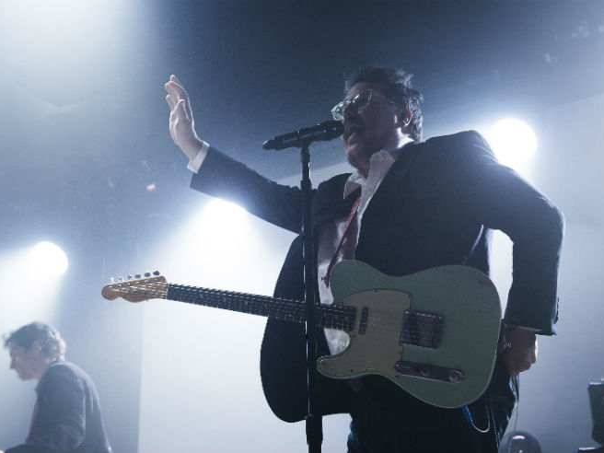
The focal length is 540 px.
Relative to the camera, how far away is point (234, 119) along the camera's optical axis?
5.66m

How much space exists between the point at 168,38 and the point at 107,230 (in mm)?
3230

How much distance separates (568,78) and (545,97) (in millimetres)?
272

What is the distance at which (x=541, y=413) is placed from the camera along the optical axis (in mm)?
4907

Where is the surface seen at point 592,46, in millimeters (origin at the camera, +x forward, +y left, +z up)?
(4709, -2486, 1542)

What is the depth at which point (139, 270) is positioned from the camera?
6.76 m

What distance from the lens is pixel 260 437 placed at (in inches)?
233

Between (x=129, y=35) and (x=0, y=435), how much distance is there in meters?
5.05

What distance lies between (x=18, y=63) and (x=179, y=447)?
4.44 meters

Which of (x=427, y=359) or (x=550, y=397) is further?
(x=550, y=397)

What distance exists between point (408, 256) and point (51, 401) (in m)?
3.78

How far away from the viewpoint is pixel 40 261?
272 inches

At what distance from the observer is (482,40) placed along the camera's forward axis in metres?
4.63

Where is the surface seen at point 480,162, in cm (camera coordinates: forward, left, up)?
(194, -63, 23)

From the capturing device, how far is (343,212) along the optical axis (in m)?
2.20

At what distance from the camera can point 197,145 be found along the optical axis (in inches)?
96.3

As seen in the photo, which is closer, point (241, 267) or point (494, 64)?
point (494, 64)

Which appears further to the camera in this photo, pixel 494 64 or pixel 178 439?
pixel 178 439

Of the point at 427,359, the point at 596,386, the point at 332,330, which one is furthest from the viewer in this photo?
the point at 596,386

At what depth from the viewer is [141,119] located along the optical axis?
18.9 ft

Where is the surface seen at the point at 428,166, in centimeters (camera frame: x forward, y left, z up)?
(202, -47, 22)

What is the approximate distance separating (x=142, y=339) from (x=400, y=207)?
18.1 feet

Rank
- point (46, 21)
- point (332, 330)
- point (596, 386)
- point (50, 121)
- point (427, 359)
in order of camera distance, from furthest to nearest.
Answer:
point (50, 121)
point (46, 21)
point (596, 386)
point (332, 330)
point (427, 359)
